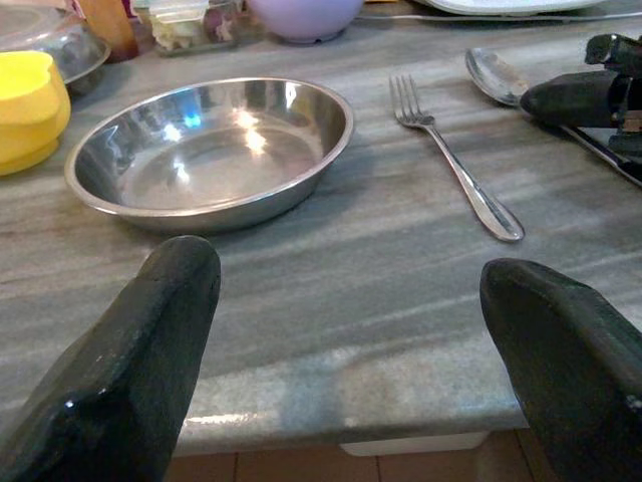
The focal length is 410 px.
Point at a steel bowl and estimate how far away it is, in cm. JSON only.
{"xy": [211, 156], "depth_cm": 27.0}
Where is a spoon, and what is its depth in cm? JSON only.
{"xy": [498, 79], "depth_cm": 31.8}
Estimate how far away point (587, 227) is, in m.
0.20
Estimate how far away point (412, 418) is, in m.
0.14
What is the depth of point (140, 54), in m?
0.47
